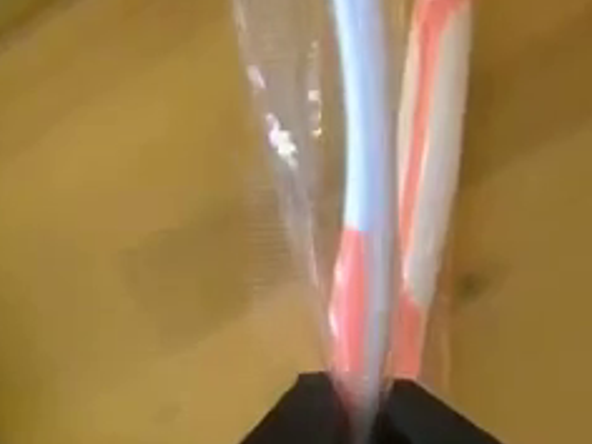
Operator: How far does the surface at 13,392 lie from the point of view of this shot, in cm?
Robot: 18.4 centimetres.
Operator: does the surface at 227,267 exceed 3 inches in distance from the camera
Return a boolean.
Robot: True
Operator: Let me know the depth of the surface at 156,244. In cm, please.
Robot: 18.2 centimetres.
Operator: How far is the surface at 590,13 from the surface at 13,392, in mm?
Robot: 151 millimetres.
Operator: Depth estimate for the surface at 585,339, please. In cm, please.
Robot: 16.6 centimetres.
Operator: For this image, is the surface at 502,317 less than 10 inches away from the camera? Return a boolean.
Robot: True
